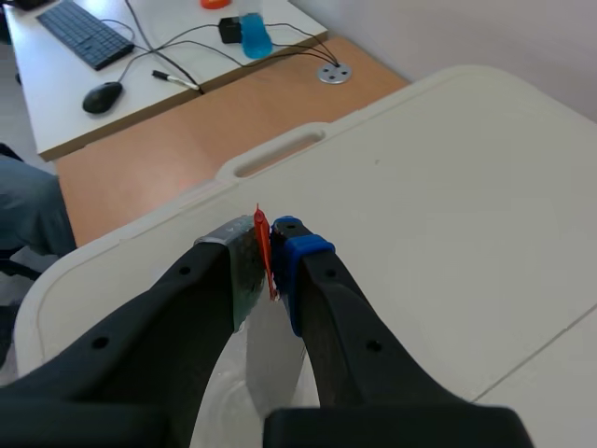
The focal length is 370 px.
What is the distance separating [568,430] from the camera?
214 millimetres

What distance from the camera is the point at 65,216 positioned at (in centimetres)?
101.6

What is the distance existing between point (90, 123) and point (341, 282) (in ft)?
2.713

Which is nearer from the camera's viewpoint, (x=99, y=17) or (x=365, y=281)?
(x=365, y=281)

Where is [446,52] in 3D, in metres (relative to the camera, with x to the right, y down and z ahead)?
(0.245, -0.291, 0.624)

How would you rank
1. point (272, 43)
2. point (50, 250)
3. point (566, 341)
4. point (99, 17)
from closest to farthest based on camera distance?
point (566, 341), point (272, 43), point (99, 17), point (50, 250)

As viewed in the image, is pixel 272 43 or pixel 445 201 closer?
pixel 445 201

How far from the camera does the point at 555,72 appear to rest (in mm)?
482

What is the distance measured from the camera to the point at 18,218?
3.118 ft

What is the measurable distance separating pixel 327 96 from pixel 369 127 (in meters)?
0.403

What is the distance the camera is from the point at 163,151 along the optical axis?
69.6cm

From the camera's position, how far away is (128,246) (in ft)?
1.031

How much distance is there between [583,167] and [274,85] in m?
0.604

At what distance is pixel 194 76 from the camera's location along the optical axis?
0.804 meters

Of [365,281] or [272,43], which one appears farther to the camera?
[272,43]

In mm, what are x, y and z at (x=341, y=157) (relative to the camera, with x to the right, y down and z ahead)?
(36, -62, 352)

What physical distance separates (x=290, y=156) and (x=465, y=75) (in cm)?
22.1

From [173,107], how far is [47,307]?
0.569 m

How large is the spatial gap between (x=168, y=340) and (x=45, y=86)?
101.9 centimetres

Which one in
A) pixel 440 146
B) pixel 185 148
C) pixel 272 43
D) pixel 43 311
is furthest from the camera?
pixel 272 43

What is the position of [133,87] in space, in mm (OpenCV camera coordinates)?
(-379, -299, 804)

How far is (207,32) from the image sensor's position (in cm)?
90.2

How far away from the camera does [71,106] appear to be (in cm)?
78.7
